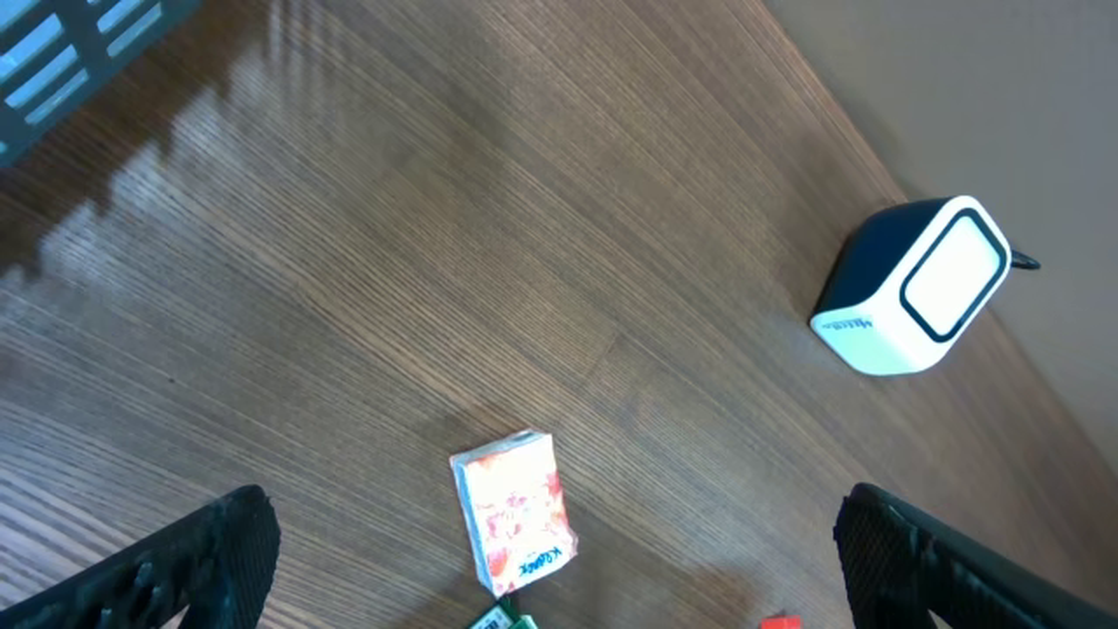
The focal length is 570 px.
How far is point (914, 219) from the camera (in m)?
0.405
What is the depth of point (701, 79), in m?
0.403
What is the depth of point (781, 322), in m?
0.429
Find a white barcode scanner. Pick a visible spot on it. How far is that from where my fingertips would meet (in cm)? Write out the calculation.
Where the fingertips would meet: pixel (556, 516), depth: about 9.5 cm
White barcode scanner: pixel (926, 259), depth: about 39.1 cm
Ahead = object depth - fingertip depth = 39.1 - 9.5 = 29.6 cm
Right of the fingertips: about 25.4 cm
Down from the fingertips: about -7.3 cm
Total distance = sqrt(ahead^2 + right^2 + down^2) = sqrt(29.6^2 + 25.4^2 + (-7.3)^2) = 39.7 cm
